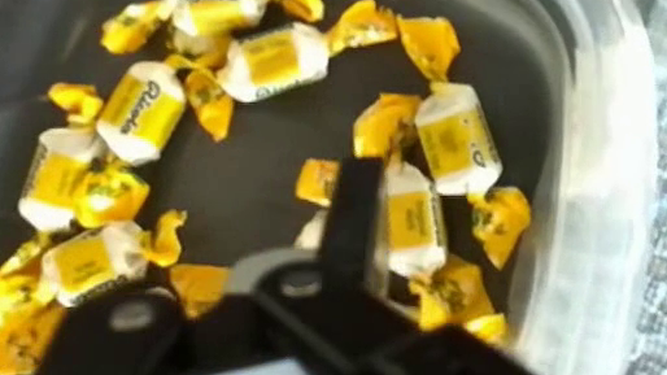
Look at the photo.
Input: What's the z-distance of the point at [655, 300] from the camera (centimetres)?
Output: 20.6 cm
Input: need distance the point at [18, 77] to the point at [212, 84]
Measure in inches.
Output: 1.9 in
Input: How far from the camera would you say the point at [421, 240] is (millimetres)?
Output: 215 mm
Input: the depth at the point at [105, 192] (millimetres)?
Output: 235 mm
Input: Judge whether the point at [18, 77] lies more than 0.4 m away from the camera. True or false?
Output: False
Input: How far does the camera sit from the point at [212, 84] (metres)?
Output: 0.236 m
